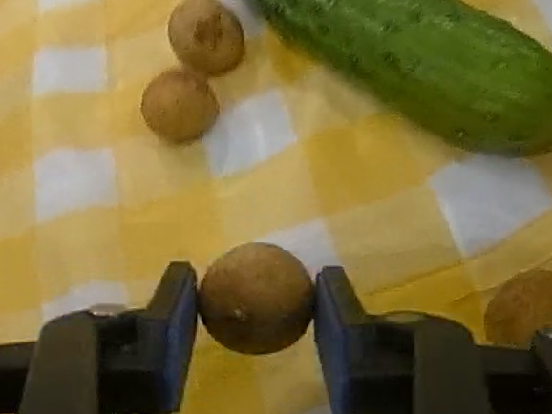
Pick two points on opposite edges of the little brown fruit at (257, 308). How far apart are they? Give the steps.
Actual size: about 2.1 cm
Edges: (257, 243), (257, 356)
Size in the image = 356 - 243 = 113 px
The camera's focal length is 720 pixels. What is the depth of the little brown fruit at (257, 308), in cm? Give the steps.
Depth = focal length * actual size / size in the image = 720 * 2.1 / 113 = 13.4 cm
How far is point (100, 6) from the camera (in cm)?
29.9
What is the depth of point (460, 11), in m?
0.192
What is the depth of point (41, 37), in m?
0.288
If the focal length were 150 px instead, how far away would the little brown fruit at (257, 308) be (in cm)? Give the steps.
Depth = focal length * actual size / size in the image = 150 * 2.1 / 113 = 2.8 cm
